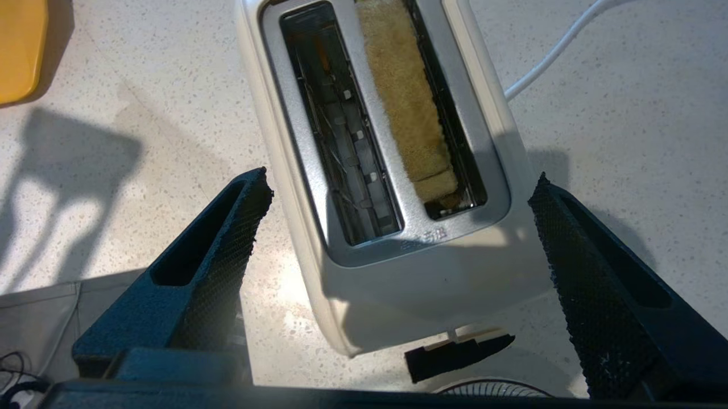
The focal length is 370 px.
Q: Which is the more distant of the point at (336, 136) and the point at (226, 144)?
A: the point at (226, 144)
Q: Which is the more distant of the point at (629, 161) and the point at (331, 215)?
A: the point at (629, 161)
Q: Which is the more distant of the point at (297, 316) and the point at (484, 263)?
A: the point at (297, 316)
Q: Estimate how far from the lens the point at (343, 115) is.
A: 19.0 cm
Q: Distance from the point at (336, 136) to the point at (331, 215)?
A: 4.1 cm
